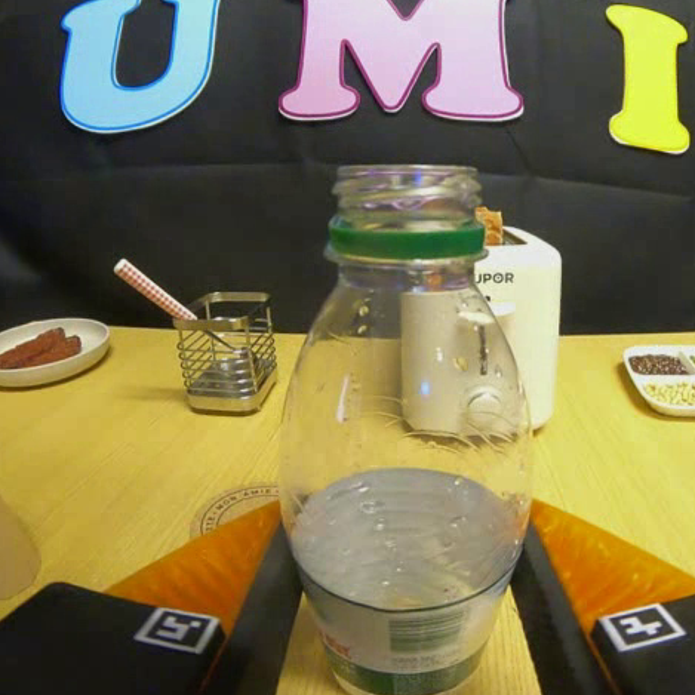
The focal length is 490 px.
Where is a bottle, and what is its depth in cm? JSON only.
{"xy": [406, 408], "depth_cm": 9.2}
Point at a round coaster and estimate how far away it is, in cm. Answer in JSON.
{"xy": [236, 497], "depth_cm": 29.5}
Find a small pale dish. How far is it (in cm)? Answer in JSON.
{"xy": [12, 378], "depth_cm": 43.5}
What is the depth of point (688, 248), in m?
0.713
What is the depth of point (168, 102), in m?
0.626
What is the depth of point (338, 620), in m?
0.101
